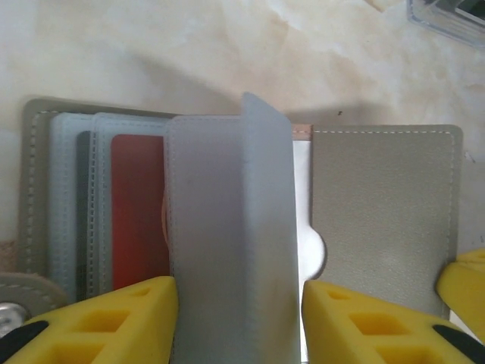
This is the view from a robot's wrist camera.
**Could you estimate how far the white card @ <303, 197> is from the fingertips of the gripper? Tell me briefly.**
4.5cm away.

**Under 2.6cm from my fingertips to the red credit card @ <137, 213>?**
Nope.

